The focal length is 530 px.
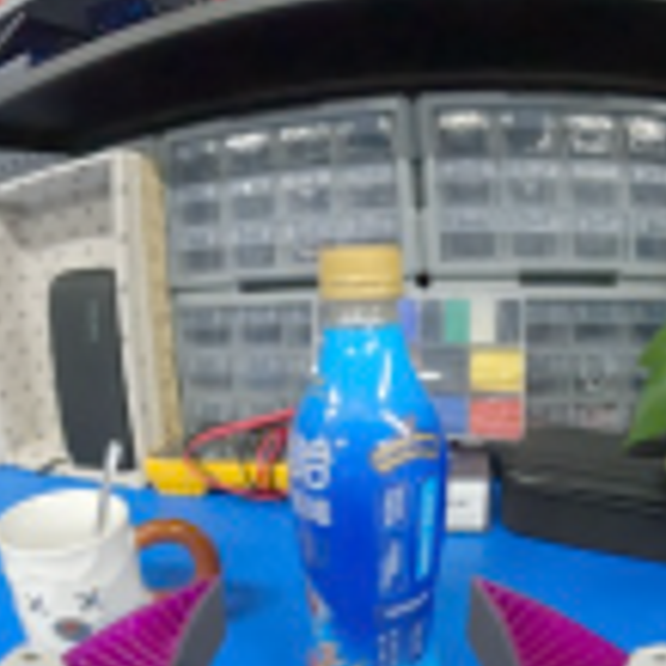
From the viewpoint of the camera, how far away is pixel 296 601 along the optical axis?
1.056 ft

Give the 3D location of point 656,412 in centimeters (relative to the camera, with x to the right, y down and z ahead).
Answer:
(22.1, 5.0, 31.4)

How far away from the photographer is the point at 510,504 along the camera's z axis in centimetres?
38.1

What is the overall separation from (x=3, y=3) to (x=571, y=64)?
80.3 centimetres

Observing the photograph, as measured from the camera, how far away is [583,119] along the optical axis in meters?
0.45

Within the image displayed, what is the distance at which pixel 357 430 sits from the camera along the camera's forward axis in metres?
0.17

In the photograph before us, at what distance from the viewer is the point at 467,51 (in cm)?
50.5

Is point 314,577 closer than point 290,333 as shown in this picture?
Yes

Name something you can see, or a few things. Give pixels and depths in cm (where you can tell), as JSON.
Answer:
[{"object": "clear bottle", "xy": [369, 491]}, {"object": "dark tray", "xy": [632, 510], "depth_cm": 31.9}, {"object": "white cup", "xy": [58, 552]}]

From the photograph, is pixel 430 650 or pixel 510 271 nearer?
pixel 430 650

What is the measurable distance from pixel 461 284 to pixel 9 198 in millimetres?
533

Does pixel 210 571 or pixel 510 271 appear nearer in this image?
pixel 210 571

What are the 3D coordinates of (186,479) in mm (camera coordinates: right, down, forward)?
(-145, 143, 499)

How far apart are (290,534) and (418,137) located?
0.39 meters

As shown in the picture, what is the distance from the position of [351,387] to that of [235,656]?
0.20 meters

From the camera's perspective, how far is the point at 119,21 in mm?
594

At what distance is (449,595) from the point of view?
1.045ft

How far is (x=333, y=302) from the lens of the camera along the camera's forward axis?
0.18 m
